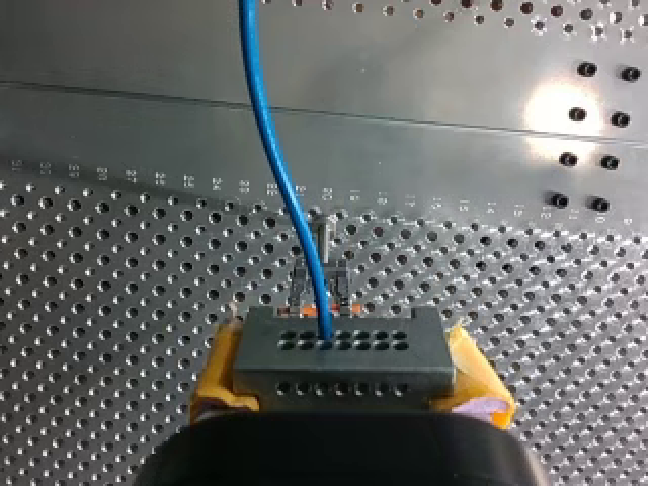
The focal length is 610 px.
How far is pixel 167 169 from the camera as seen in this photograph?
1.431 feet

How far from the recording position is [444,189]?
1.440 ft

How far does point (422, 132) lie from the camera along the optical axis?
42.8 cm

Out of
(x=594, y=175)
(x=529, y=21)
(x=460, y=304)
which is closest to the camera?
(x=529, y=21)

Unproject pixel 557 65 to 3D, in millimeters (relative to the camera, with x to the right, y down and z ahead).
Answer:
(158, -120, 415)

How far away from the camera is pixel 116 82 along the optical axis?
0.420 meters

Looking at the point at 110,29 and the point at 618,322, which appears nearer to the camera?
the point at 110,29

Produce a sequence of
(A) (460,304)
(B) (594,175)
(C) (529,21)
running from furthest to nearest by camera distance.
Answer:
(A) (460,304) → (B) (594,175) → (C) (529,21)

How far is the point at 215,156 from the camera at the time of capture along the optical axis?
1.423ft

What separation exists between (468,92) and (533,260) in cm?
13.4

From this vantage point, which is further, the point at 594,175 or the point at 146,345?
the point at 146,345

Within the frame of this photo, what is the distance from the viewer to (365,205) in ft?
1.453

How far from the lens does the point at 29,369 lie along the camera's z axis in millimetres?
481

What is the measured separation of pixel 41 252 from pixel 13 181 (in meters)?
0.054

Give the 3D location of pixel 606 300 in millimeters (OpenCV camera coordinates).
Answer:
(217, 44, 465)

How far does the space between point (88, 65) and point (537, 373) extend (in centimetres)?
40.1

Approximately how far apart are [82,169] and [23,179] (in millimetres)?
43

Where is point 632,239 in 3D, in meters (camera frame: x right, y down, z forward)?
(0.228, -0.002, 0.449)

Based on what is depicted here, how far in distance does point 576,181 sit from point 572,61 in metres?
0.082

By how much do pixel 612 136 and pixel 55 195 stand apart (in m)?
0.396

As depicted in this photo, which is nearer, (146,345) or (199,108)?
(199,108)

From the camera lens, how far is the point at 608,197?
440 millimetres

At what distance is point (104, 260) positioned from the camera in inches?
18.08
